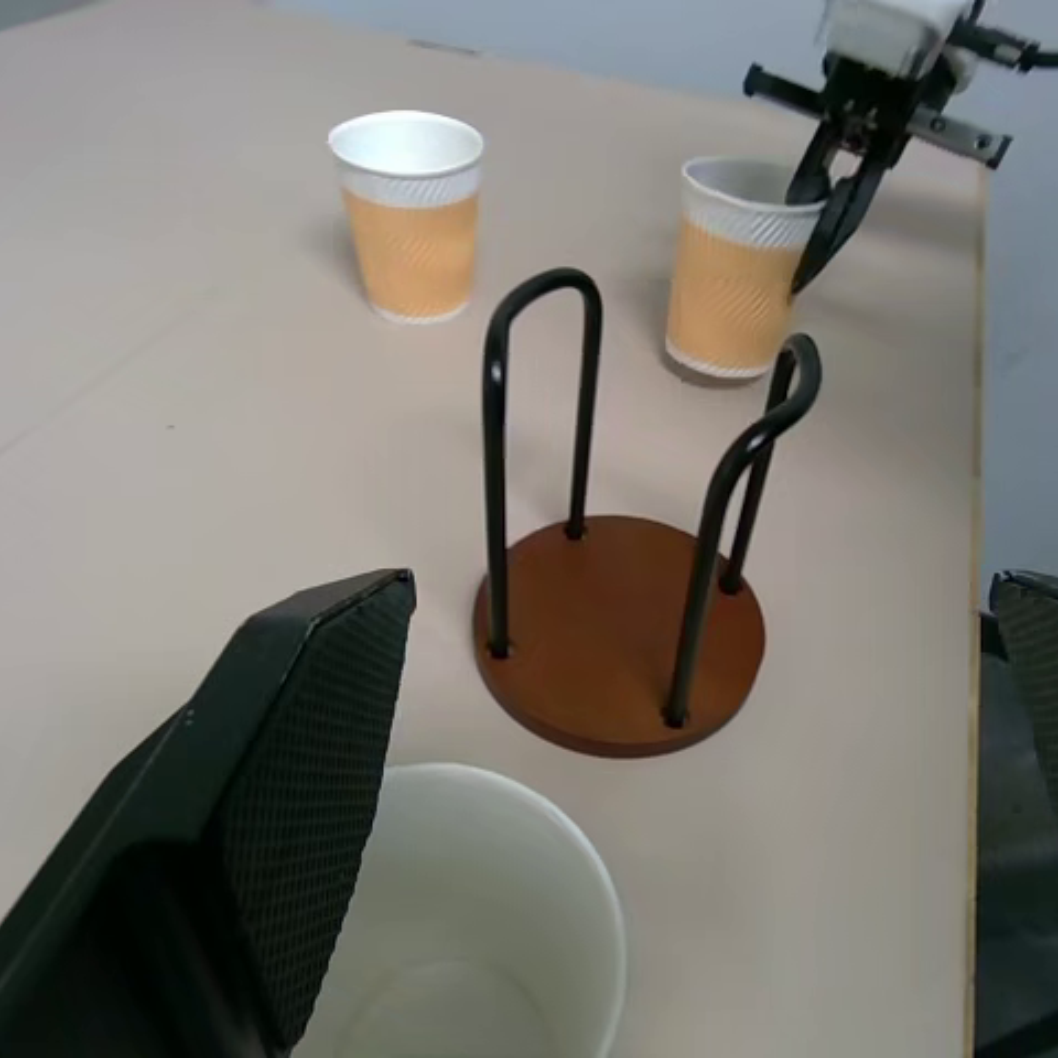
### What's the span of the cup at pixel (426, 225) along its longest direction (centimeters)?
10.2 centimeters

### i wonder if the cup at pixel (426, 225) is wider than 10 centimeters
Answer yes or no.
no

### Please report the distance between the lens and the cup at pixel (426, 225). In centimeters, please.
40.4 centimeters

